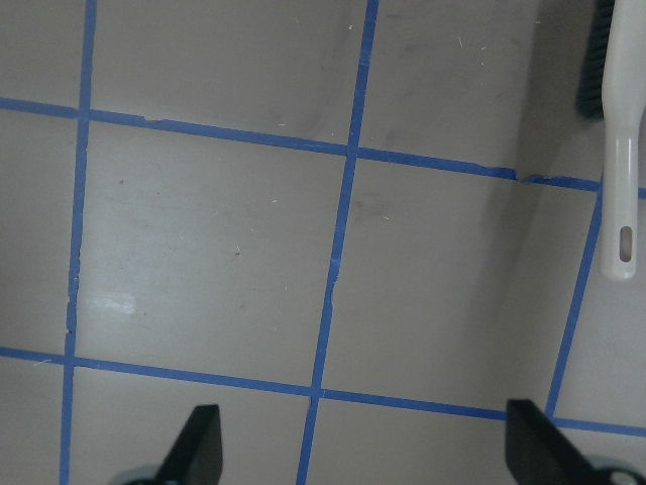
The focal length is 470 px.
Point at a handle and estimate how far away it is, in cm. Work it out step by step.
Pixel: (620, 167)
Endpoints: (617, 280), (621, 128)
Span in pixels = √((621 − 617)² + (280 − 128)²) = 152 px
Real span ≈ 11.9 cm
Depth = focal length × real span / span in pixels = 470 × 11.9 / 152 = 36.8 cm
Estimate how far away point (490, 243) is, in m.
0.44
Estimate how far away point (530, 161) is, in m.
0.43
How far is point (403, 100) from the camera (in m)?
0.42
